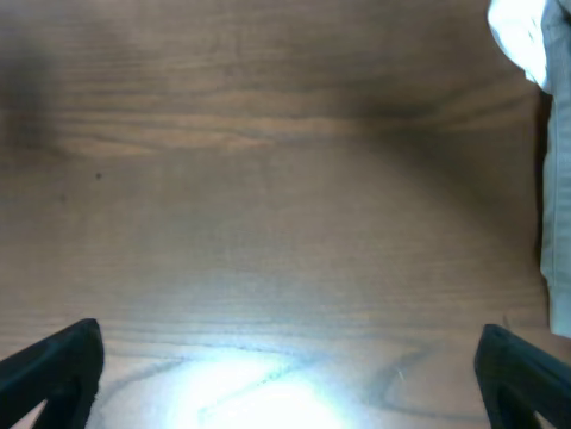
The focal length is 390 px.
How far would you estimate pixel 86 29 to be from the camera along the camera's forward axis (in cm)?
36.8

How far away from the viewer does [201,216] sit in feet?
1.100

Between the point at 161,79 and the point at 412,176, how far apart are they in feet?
0.792

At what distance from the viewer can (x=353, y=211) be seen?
0.324 m

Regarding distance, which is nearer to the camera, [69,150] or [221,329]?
[221,329]

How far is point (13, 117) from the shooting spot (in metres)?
0.363

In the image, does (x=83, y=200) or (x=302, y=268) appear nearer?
(x=302, y=268)

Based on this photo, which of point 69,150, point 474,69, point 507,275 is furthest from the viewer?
point 69,150

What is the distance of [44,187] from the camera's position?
1.155ft

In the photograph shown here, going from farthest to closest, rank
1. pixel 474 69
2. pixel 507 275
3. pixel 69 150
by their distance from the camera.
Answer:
pixel 69 150
pixel 474 69
pixel 507 275

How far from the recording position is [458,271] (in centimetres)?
31.1

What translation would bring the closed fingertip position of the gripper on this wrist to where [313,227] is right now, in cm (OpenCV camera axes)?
(2.3, -2.4, 23.1)

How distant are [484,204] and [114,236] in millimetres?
316

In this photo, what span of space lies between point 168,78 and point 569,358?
0.409 metres

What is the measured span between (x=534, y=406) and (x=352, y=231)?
0.251m

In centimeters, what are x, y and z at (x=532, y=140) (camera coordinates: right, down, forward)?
(20.6, -6.2, 31.7)

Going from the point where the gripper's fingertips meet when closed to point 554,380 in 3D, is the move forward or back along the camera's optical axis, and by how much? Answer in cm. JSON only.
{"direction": "back", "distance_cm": 2.7}

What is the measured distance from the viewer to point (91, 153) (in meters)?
0.352

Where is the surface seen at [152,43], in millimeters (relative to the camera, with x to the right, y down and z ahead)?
(-124, -160, 360)

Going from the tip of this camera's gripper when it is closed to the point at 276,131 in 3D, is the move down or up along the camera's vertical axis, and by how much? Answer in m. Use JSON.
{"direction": "up", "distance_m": 0.107}

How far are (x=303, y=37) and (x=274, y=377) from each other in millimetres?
295

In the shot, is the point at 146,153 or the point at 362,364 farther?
the point at 146,153

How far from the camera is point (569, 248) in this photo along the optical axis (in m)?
0.282

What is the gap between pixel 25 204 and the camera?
352mm

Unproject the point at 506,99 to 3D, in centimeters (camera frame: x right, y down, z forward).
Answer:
(18.8, -9.8, 32.4)

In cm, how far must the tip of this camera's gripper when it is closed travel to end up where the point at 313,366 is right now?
23.6

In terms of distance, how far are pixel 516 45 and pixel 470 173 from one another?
11.5 cm
